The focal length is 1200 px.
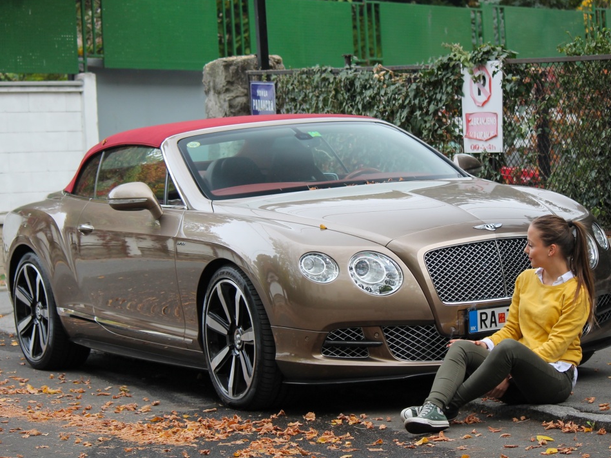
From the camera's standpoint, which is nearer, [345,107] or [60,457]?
[60,457]

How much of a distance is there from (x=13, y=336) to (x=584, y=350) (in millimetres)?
5906

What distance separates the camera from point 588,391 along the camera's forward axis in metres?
6.67

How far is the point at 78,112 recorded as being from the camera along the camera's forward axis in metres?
17.4

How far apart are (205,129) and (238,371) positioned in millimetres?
1922

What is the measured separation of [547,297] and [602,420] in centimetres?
70

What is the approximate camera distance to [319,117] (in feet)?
27.3

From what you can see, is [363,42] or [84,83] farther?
[363,42]

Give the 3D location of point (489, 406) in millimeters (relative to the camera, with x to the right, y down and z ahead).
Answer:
(971, 935, 6344)

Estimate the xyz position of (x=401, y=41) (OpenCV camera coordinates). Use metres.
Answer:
(1.69, -3.30, 21.16)

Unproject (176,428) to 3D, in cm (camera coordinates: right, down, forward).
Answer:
(-69, 107, 642)

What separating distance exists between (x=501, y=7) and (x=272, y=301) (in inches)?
695

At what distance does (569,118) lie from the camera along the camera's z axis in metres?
9.88

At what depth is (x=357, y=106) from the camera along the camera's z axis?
12.4 m

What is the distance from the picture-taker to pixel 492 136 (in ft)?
34.9

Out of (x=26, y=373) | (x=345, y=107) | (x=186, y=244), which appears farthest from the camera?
(x=345, y=107)

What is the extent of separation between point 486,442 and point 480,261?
3.75 feet

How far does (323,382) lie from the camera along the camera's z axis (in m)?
6.37

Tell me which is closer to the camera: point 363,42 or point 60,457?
point 60,457

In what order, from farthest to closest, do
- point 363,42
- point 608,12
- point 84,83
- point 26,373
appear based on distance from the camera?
point 608,12
point 363,42
point 84,83
point 26,373

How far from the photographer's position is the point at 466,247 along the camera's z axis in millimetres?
6434

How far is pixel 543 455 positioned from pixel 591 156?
4774mm

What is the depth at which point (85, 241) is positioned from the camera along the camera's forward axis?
8240 mm
